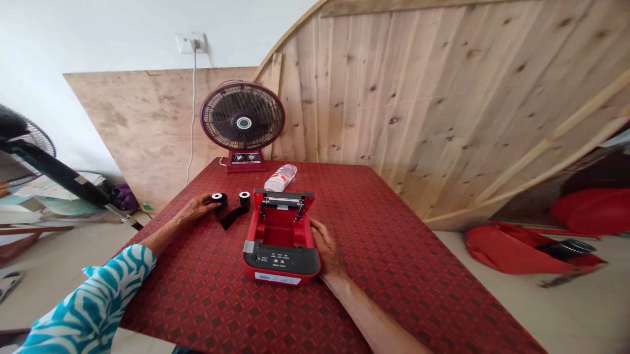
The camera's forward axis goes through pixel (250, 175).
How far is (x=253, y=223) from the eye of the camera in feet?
1.083

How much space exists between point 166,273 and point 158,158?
937 millimetres

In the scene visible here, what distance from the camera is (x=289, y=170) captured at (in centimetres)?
57.8

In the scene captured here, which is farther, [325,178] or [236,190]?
[325,178]

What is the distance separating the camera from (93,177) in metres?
1.326

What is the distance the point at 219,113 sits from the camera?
0.640 meters

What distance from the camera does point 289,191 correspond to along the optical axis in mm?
547

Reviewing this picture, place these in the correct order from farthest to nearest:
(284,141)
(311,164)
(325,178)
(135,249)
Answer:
(284,141) → (311,164) → (325,178) → (135,249)

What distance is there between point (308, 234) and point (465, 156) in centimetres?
120.8

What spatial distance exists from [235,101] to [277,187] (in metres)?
0.469

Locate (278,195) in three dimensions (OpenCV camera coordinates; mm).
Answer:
(57, 52, 317)

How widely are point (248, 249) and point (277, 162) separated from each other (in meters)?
0.550

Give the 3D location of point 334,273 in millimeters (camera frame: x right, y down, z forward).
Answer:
(142, 222, 269)

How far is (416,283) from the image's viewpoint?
0.984 feet

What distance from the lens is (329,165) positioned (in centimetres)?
71.3

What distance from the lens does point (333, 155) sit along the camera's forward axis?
860 millimetres

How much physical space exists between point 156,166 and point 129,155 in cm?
18.7

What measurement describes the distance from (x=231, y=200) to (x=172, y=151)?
2.365 ft

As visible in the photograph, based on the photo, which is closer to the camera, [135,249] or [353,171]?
[135,249]

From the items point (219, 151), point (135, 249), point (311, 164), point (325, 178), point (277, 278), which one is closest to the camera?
point (277, 278)

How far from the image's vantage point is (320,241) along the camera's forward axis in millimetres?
303

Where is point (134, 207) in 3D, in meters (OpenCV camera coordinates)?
(-1.014, 0.374, 1.382)

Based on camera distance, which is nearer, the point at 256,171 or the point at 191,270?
the point at 191,270
